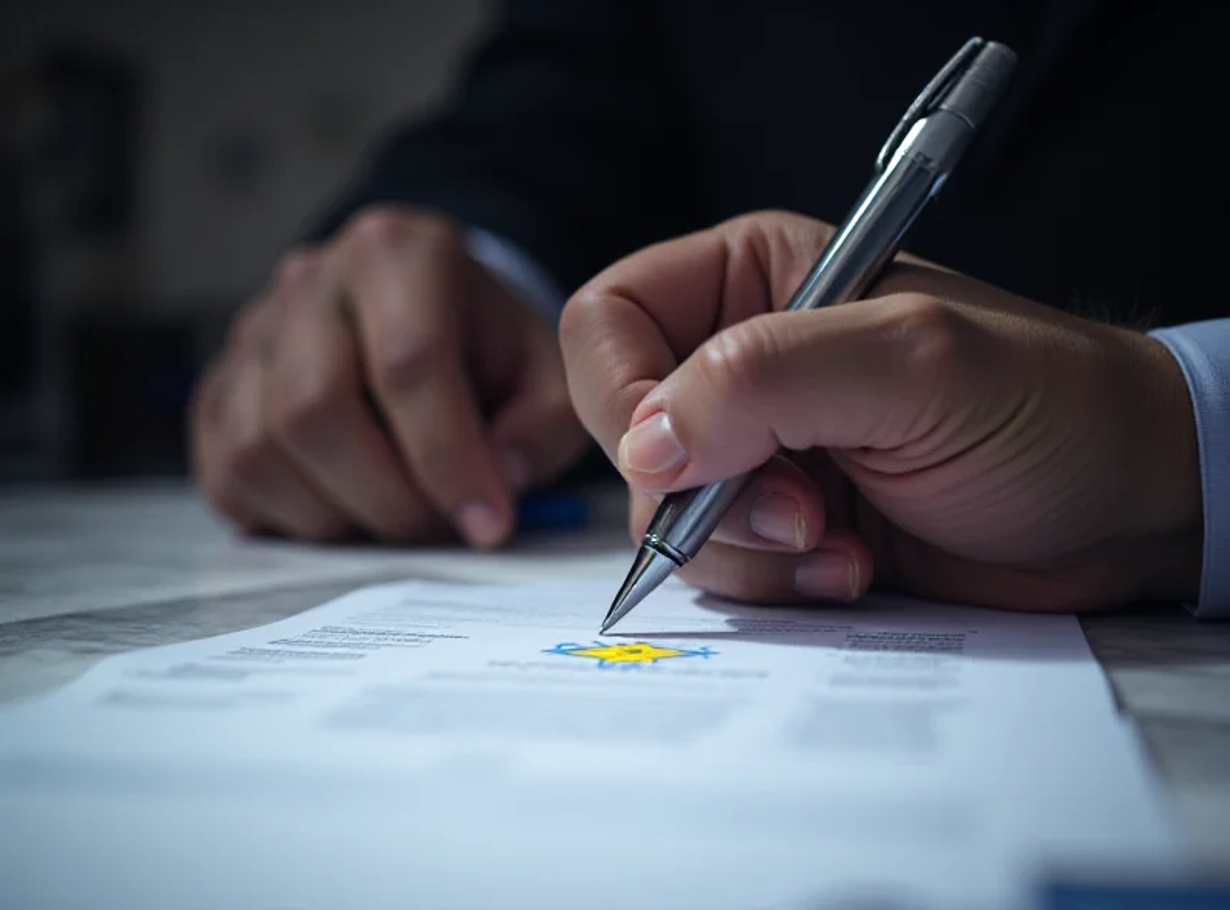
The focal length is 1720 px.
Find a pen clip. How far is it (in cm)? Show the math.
Position in the image: (929, 99)
Opposite edges: (875, 168), (978, 39)
Size in the image = √((978 - 875)² + (168 - 39)²) = 165 px
Actual size ≈ 3.2 cm
Distance = focal length × actual size / size in the image = 1720 × 3.2 / 165 = 33.4 cm
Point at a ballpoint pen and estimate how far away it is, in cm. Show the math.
Position in the image: (846, 274)
Opposite edges: (606, 629), (993, 43)
Size in the image = √((993 - 606)² + (629 - 43)²) = 702 px
Actual size ≈ 13.2 cm
Distance = focal length × actual size / size in the image = 1720 × 13.2 / 702 = 32.3 cm
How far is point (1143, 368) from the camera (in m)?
0.323
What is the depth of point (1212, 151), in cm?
48.8
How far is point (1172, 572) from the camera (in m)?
0.335
